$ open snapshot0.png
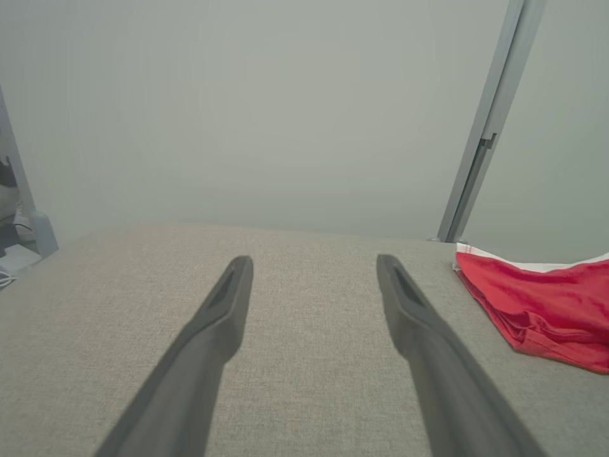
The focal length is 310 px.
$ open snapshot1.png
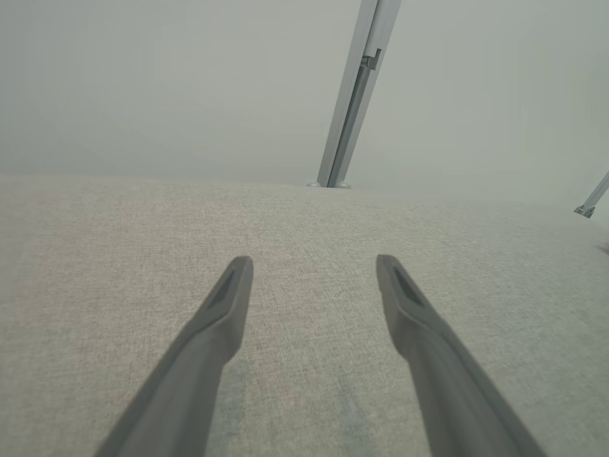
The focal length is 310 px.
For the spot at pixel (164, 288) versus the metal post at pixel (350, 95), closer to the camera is the spot at pixel (164, 288).
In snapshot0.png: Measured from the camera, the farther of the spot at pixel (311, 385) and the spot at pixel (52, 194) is the spot at pixel (52, 194).
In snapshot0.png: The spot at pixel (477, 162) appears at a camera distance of 69.5 centimeters.
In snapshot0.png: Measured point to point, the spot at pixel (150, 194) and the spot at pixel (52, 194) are 21.3 centimeters apart.
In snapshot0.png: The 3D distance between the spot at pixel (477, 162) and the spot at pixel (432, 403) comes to 75.4 centimeters.
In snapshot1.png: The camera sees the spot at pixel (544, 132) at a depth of 75.5 centimeters.
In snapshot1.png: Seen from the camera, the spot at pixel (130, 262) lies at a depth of 17.6 centimeters.
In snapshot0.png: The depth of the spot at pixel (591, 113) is 63.2 centimeters.
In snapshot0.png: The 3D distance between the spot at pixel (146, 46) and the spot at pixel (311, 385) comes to 63.7 centimeters.
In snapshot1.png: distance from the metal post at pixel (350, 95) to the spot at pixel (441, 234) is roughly 39.1 centimeters
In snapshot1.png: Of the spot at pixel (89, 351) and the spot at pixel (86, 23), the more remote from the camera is the spot at pixel (86, 23).
